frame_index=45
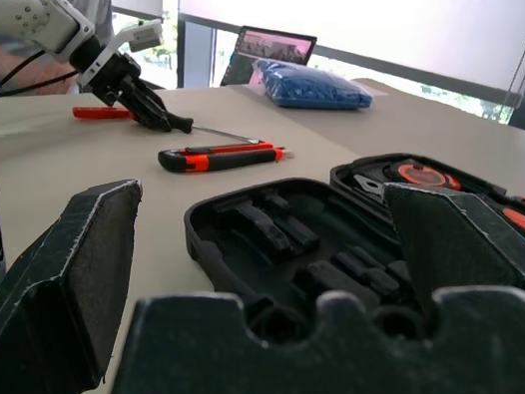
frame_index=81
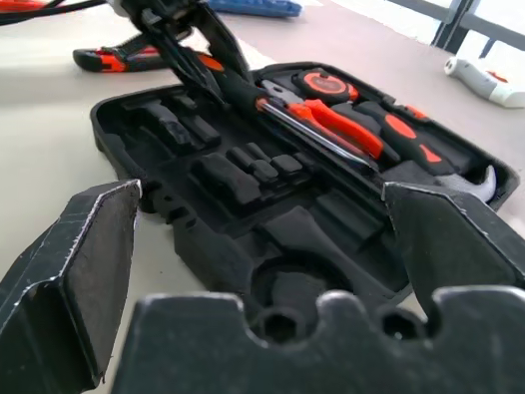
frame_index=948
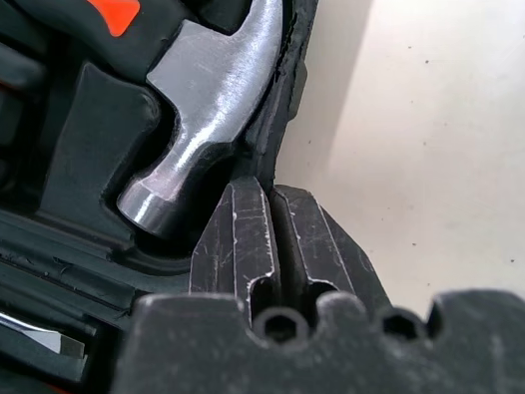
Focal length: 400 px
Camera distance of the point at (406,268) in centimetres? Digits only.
12.4
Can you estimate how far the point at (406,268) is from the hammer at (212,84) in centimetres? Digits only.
8.0
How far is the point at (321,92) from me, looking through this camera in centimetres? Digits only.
13.4
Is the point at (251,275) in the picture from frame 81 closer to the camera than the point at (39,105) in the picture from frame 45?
Yes.
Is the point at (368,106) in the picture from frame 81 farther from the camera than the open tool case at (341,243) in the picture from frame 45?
Yes.
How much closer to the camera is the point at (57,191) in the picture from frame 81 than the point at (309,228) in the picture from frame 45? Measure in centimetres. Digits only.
6.1
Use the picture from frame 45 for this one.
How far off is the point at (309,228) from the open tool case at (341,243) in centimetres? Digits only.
2.8
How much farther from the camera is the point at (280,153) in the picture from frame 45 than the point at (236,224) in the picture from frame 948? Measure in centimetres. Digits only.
37.7
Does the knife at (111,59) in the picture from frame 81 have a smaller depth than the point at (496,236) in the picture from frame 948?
No.
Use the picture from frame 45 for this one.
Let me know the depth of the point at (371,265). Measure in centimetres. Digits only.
26.1
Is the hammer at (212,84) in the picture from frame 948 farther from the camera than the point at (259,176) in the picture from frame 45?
No.
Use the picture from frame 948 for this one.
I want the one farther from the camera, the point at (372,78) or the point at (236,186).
point at (372,78)
